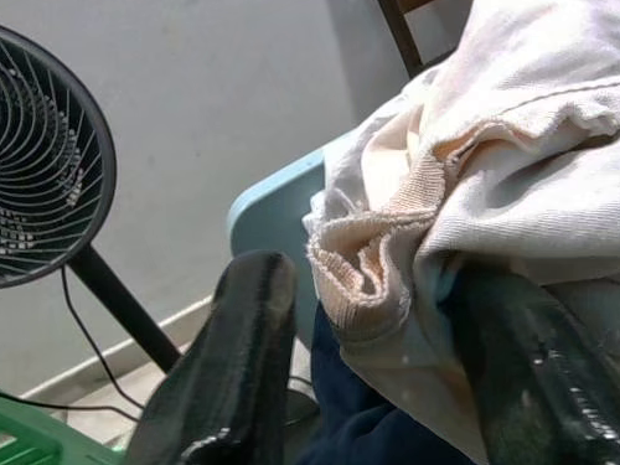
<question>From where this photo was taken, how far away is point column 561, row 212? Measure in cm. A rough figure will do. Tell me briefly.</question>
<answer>Estimated at 8 centimeters.</answer>
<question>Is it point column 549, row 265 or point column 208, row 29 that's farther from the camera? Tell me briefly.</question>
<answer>Point column 208, row 29, I'd say.</answer>
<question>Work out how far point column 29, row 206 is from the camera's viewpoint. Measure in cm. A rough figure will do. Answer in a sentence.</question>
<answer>It's 55 centimeters away.</answer>
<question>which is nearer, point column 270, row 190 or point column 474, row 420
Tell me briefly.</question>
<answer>Point column 474, row 420, I think.</answer>
